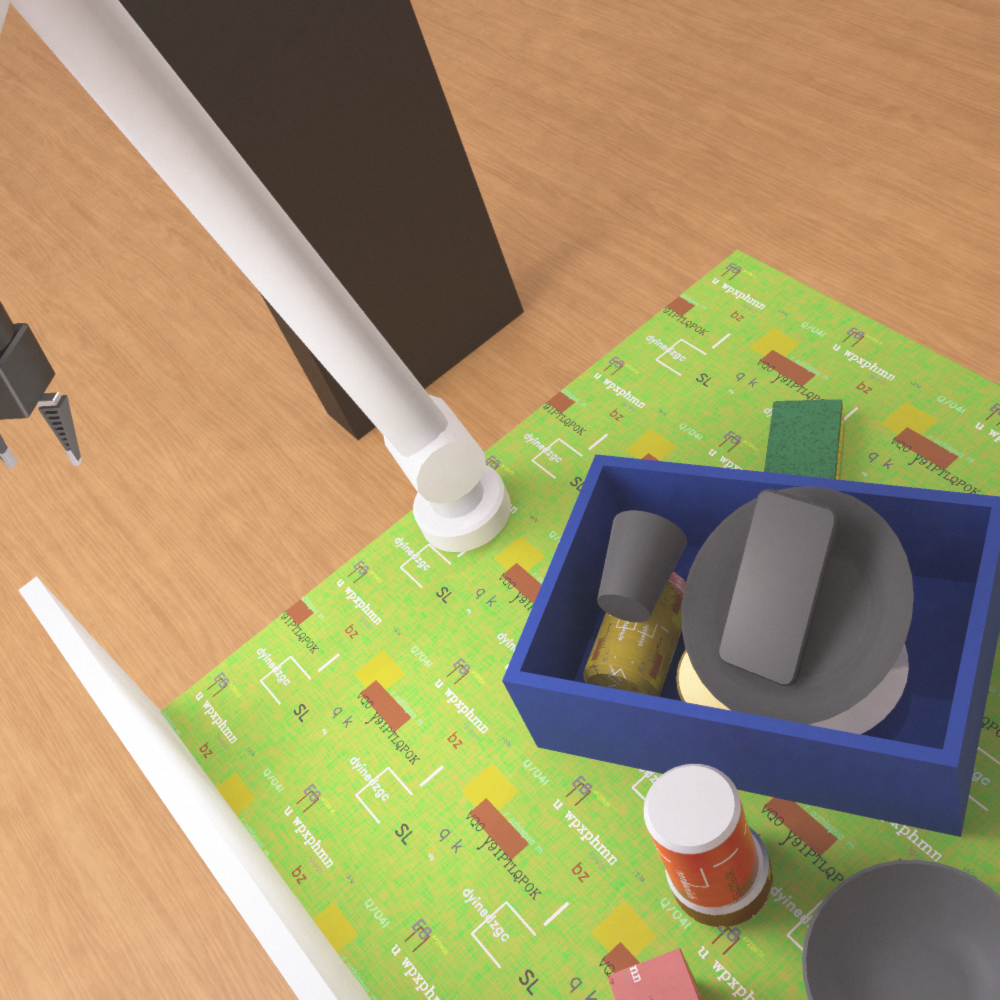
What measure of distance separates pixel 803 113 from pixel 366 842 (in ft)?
6.511

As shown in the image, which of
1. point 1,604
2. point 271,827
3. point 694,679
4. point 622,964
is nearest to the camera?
point 622,964

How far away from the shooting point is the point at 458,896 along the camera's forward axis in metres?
1.174

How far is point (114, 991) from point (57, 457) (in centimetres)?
116.9

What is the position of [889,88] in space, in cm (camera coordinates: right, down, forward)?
(78.5, -82.9, 268.0)

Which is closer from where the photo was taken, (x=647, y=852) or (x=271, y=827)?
(x=647, y=852)

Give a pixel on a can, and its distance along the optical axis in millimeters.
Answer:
(702, 835), 990 millimeters

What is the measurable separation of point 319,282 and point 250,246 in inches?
3.04

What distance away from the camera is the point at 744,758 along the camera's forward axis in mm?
1109

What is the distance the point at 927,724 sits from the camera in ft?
3.766

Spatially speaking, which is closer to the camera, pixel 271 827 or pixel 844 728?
pixel 844 728

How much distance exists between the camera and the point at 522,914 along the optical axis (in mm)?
1146

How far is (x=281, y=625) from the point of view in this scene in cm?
143.0

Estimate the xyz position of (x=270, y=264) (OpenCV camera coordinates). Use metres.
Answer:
(-0.192, -0.197, 1.115)

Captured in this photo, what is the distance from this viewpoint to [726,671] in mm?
1151

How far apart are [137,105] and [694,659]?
2.100 feet

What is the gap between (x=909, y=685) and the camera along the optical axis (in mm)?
1176

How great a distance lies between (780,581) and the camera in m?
1.117
